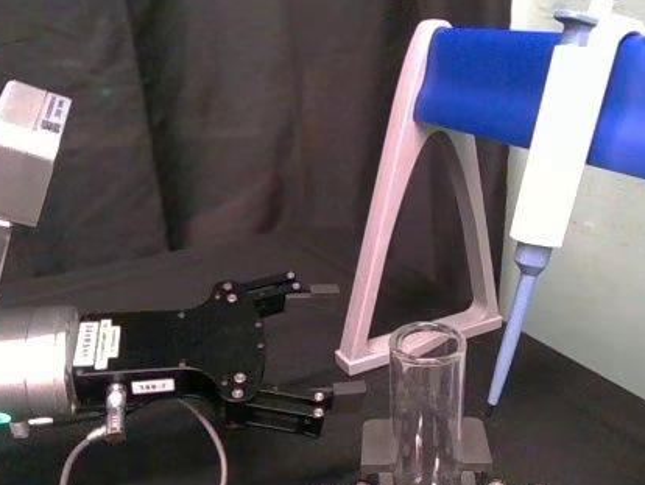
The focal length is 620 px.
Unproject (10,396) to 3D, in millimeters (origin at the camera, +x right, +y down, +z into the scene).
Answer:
(-151, 75, 309)

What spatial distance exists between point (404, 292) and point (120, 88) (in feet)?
1.247

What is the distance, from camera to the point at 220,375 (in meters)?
0.328

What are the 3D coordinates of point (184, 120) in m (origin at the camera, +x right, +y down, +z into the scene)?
(-0.161, -0.143, 0.740)

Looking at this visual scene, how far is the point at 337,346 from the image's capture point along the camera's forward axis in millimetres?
555

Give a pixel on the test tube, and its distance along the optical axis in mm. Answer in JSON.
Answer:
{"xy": [422, 410], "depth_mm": 142}

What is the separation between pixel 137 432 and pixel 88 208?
0.344m

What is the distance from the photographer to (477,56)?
399 mm

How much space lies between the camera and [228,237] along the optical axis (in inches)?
32.17

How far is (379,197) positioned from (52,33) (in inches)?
15.53

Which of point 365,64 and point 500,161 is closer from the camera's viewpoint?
point 365,64

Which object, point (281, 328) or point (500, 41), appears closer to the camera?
point (500, 41)

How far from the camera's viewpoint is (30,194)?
0.244m

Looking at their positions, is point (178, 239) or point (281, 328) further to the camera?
point (178, 239)

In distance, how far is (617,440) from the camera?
41.9 centimetres

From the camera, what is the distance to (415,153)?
1.549ft

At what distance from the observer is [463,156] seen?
49.2cm

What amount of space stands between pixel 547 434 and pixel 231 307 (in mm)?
247
